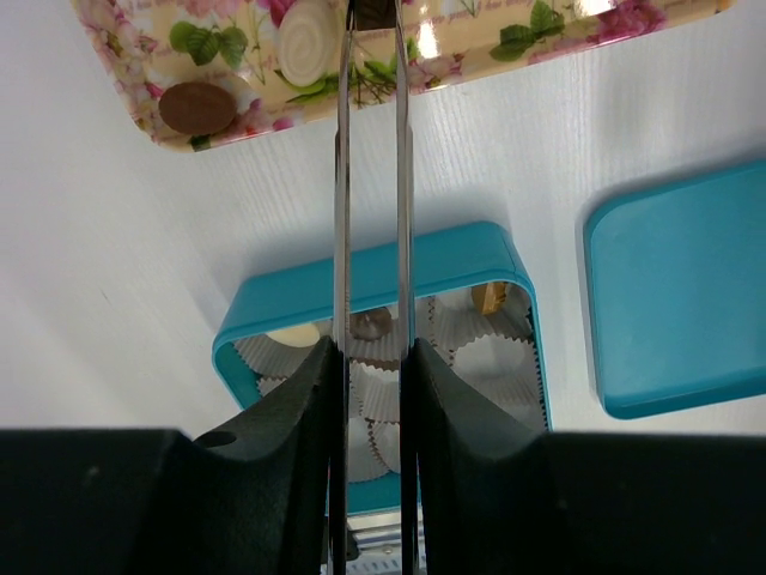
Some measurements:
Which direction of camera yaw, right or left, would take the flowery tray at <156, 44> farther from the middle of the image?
right

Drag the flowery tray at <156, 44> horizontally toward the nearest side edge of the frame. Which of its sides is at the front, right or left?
left

